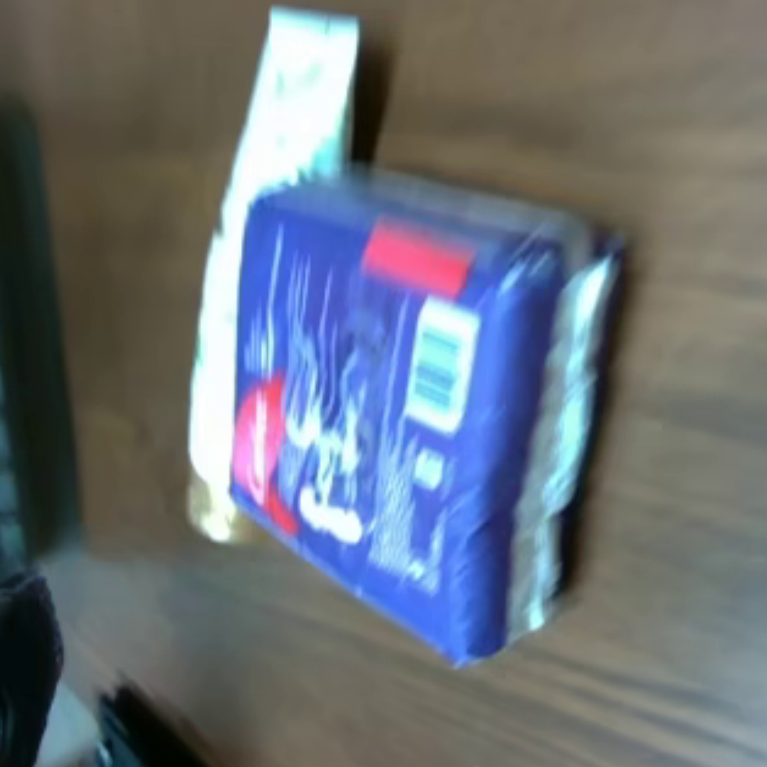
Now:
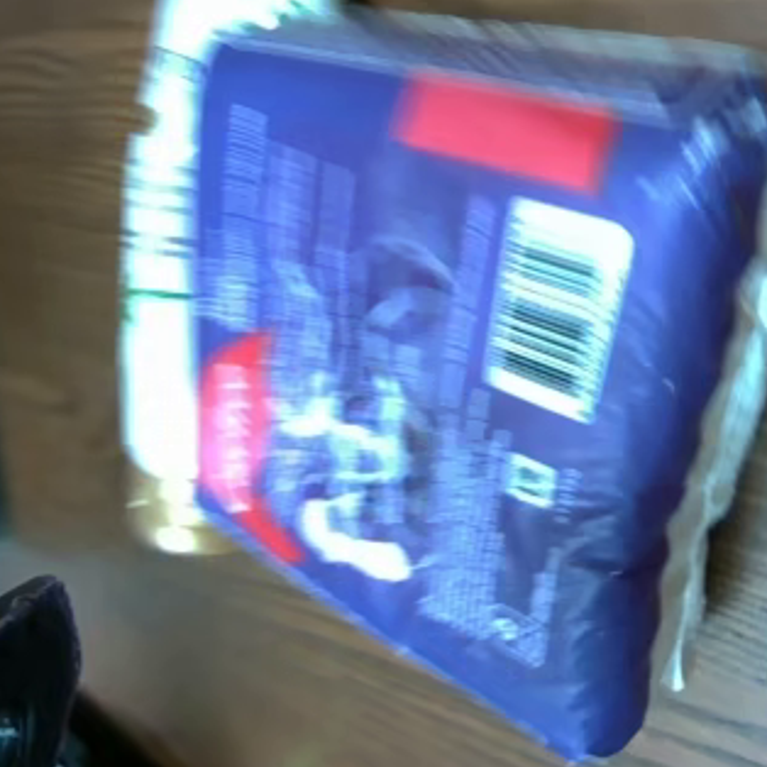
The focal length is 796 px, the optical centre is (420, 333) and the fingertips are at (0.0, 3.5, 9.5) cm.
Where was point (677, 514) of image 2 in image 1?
[523, 500]
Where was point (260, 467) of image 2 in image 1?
[273, 466]
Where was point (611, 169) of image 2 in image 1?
[472, 286]
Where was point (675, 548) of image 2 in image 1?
[524, 524]
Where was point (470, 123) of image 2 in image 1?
[400, 254]
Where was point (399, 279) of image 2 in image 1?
[355, 346]
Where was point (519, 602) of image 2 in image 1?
[423, 550]
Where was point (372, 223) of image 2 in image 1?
[346, 310]
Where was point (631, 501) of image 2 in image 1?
[482, 482]
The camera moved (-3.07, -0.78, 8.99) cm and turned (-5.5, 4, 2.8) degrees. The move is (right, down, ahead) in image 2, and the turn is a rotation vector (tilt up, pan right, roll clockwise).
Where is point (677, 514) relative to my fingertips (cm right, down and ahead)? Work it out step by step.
Match in image 1: (523, 500)
Lens distortion: small
Corrected for the turn = (523, 500) rotated by (5.5, -4, -2.8) degrees = (472, 417)
Disparity in x = 472 − 677 = -205 px
Pixels from centre = 472 − 420 = 52 px
Depth = (focal length × move right − pixels from centre × move ahead) ÷ disparity = (796 × (-3.07) − 52 × 8.99) ÷ (-205) = (-2443.72 − 467.48) ÷ (-205) = -2911.2 ÷ (-205) = 14.2 cm
Right of the camera = (x − centre x) × depth ÷ focal length = (677 − 420) × 14.2 ÷ 796 = 4.6 cm
Down from the camera = (y − centre y) × depth ÷ focal length = (514 − 333) × 14.2 ÷ 796 = 3.2 cm
From the fingertips = (right, down, depth) − fingertips = (4.6, 3.2, 14.2) − (0.0, 3.5, 9.5) = (4.6, -0.3, 4.7) cm
Between the fingers? no
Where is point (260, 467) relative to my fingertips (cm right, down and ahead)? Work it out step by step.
Match in image 1: (273, 466)
Lens distortion: small
Corrected for the turn = (273, 466) rotated by (5.5, -4, -2.8) degrees = (222, 398)
Disparity in y = 398 − 467 = -69 px
Pixels from centre = 398 − 333 = 65 px
Depth = (focal length × move down − pixels from centre × move ahead) ÷ disparity = (796 × (-0.78) − 65 × 8.99) ÷ (-69) = (-620.88 − 584.35) ÷ (-69) = -1205.23 ÷ (-69) = 17.5 cm
Right of the camera = (x − centre x) × depth ÷ focal length = (260 − 420) × 17.5 ÷ 796 = -3.5 cm
Down from the camera = (y − centre y) × depth ÷ focal length = (467 − 333) × 17.5 ÷ 796 = 2.9 cm
From the fingertips = (right, down, depth) − fingertips = (-3.5, 2.9, 17.5) − (0.0, 3.5, 9.5) = (-3.5, -0.6, 8.0) cm
Between the fingers? no
